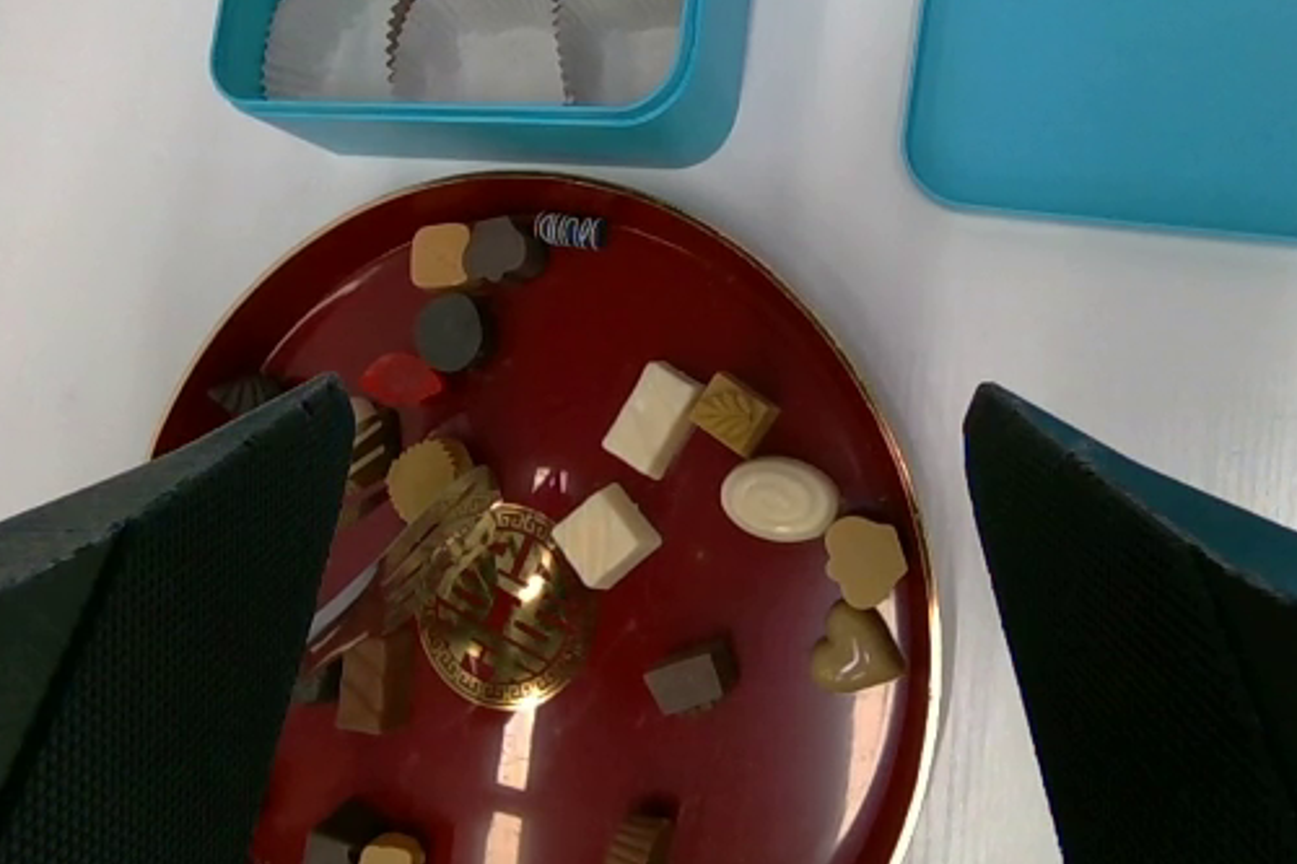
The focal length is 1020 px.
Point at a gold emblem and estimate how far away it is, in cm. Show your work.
Pixel: (504, 624)
Edge pixels: (459, 694), (557, 553)
Apparent span = √((557 - 459)² + (694 - 553)²) = 172 px
Physical span ≈ 6.1 cm
Distance from the camera = focal length · physical span / apparent span = 1020 · 6.1 / 172 = 36.2 cm
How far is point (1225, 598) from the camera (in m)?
0.080
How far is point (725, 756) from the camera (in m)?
0.322
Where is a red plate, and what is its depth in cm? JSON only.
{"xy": [792, 787], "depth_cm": 31.4}
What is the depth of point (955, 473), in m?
0.318
